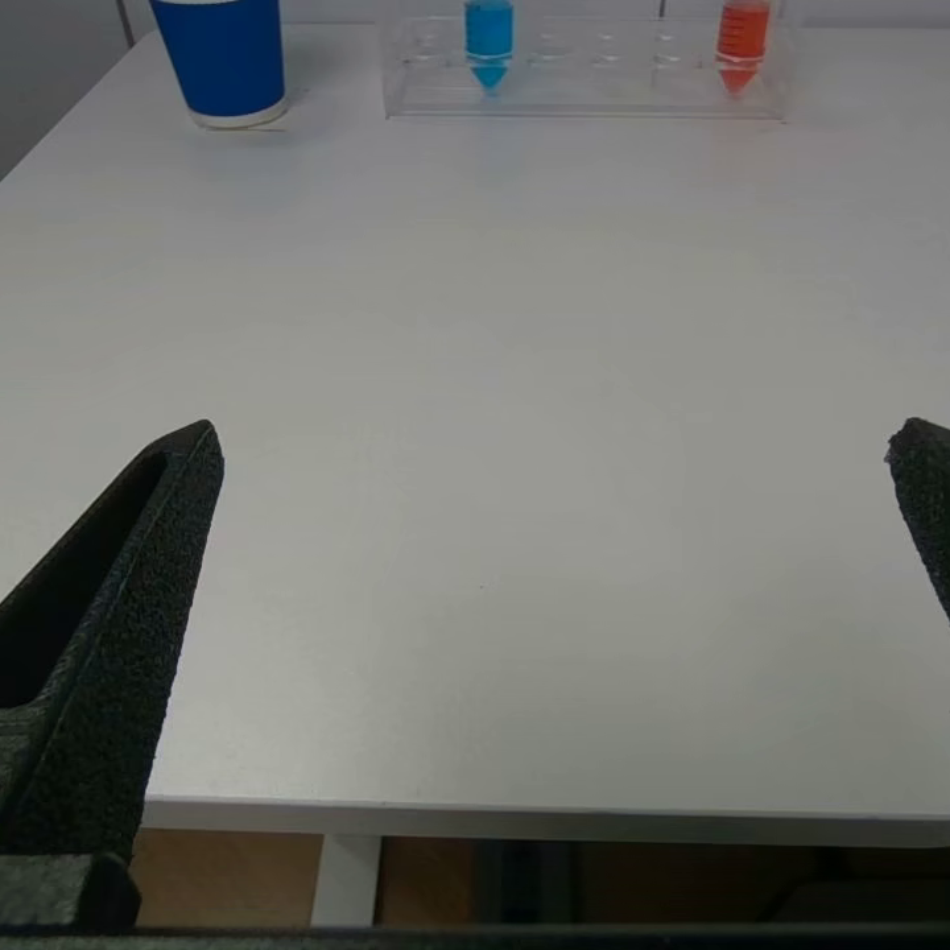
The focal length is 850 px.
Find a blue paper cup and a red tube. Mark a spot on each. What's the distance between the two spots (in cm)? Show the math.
Blue paper cup: at (224, 60), depth ≈ 47.8 cm
Red tube: at (742, 40), depth ≈ 50.5 cm
Gap in the image plane ≈ 30.1 cm
Depth gap = 50.5 − 47.8 = 2.7 cm
Distance = √(gap in the image plane² + depth gap²) = √(30.1² + 2.7²) = 30.2 cm
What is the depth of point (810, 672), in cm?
24.0
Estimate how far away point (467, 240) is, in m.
0.414
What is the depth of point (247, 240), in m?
0.417
